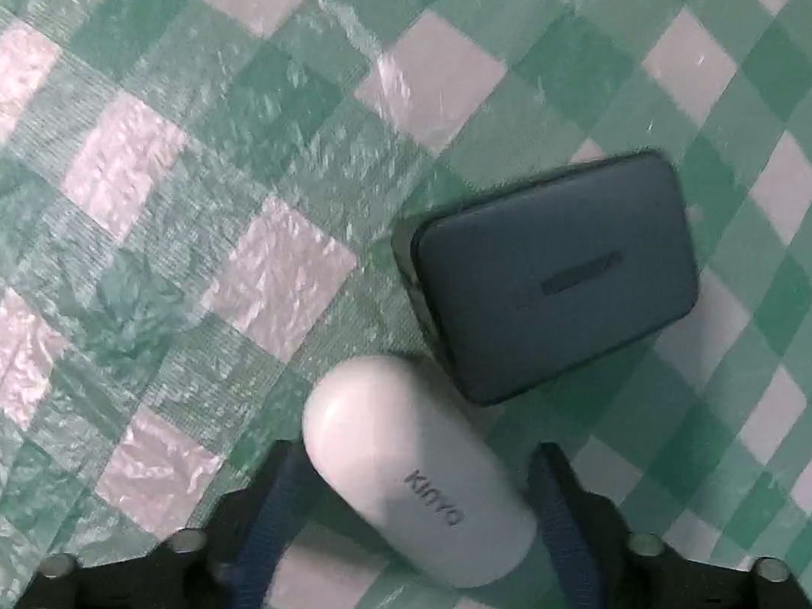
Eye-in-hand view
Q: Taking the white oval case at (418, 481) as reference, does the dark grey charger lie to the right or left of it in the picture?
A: right
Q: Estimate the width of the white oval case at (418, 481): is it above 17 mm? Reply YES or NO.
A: YES
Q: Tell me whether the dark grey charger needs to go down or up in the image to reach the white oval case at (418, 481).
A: down
